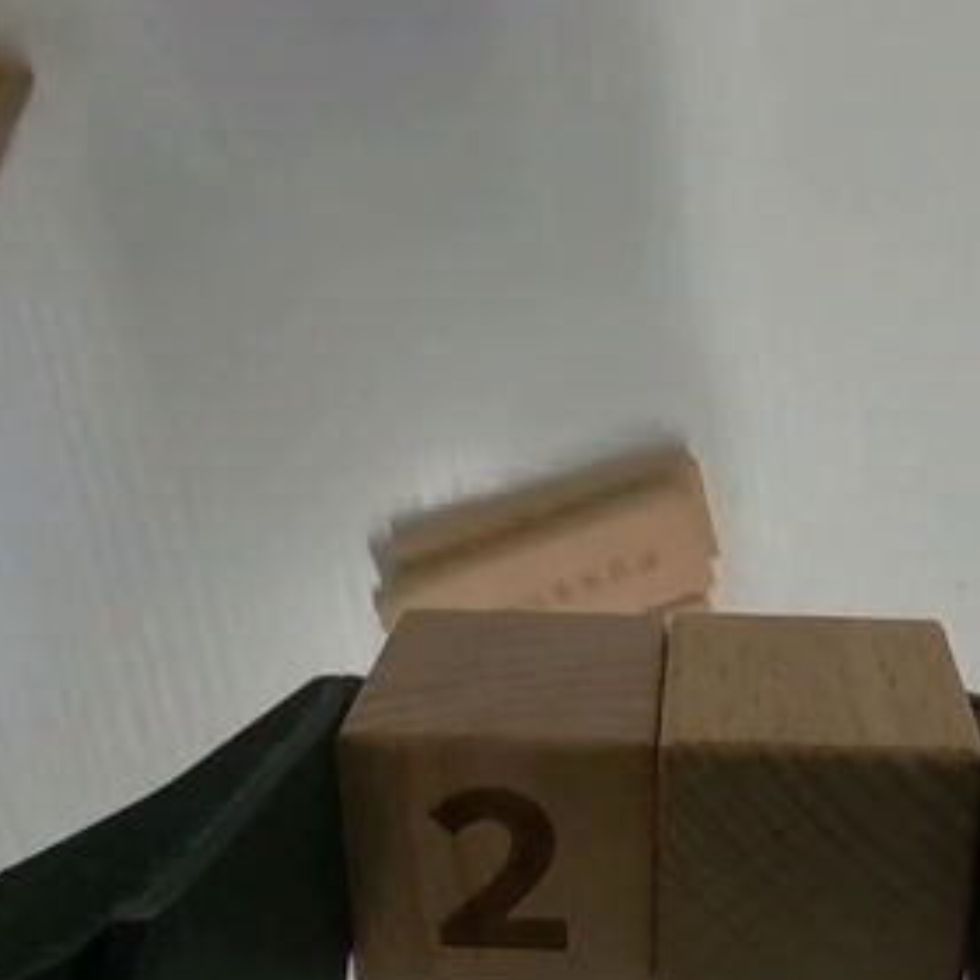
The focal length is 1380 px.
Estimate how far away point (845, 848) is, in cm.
12.7
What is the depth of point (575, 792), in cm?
12.9
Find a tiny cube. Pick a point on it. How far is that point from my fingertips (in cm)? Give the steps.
Where the fingertips would meet: at (647, 739), depth ≈ 14.9 cm
Tiny cube: at (824, 747), depth ≈ 12.5 cm
Forward = object depth - fingertip depth = 12.5 - 14.9 = -2.4 cm
Right of the fingertips ≈ 1.6 cm
Down from the fingertips ≈ -0.3 cm
Total distance = sqrt(forward^2 + right^2 + down^2) = sqrt((-2.4)^2 + 1.6^2 + (-0.3)^2) = 2.9 cm
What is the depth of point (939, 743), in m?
0.13
